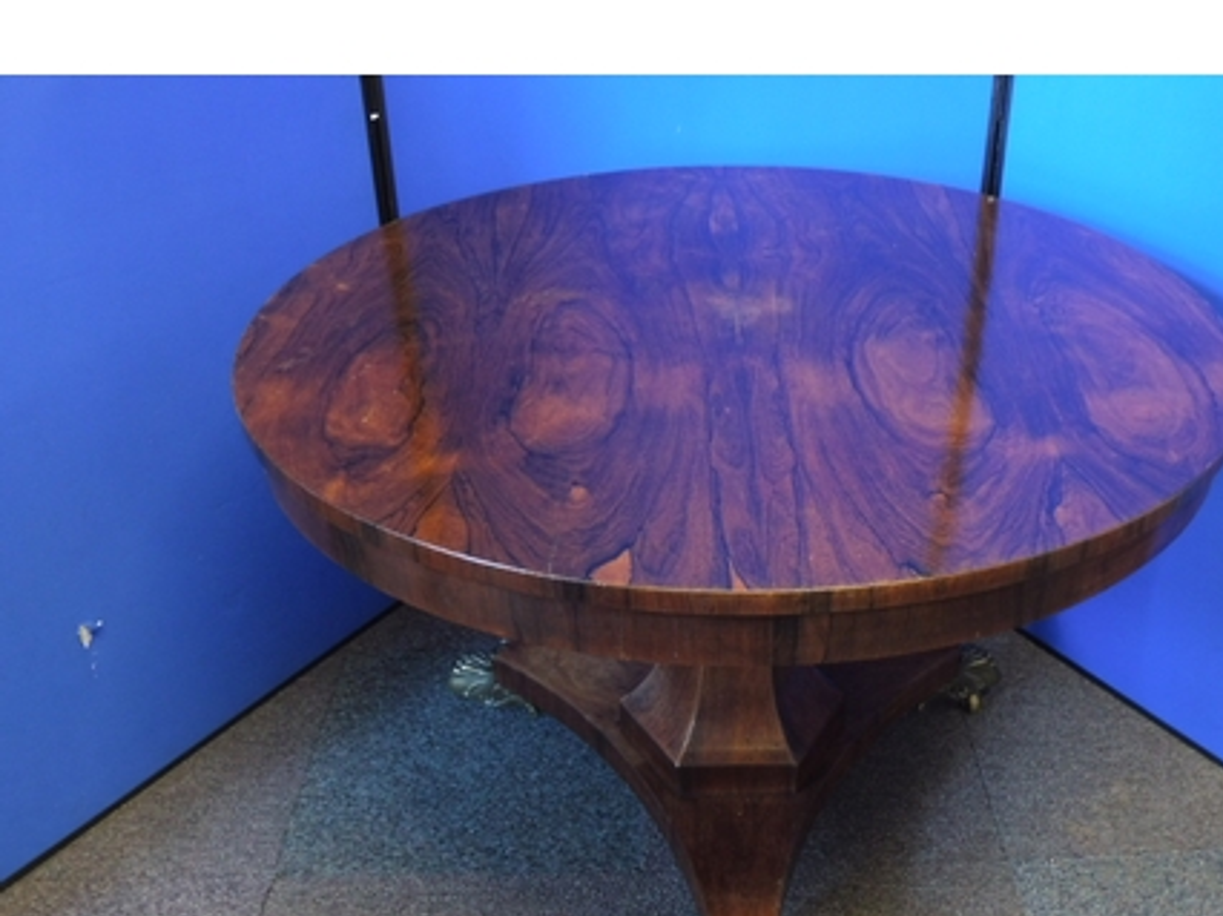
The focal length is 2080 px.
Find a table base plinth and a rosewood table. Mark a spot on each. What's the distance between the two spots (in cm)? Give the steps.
Table base plinth: at (730, 788), depth ≈ 252.0 cm
Rosewood table: at (736, 469), depth ≈ 208.6 cm
Gap in the image plane ≈ 35.6 cm
Depth gap = 252.0 - 208.6 = 43.4 cm
Total distance = √(gap in the image plane² + depth gap²) = √(35.6² + 43.4²) = 56.1 cm
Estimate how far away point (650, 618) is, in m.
1.953
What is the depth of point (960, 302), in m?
2.368
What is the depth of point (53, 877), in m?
2.677
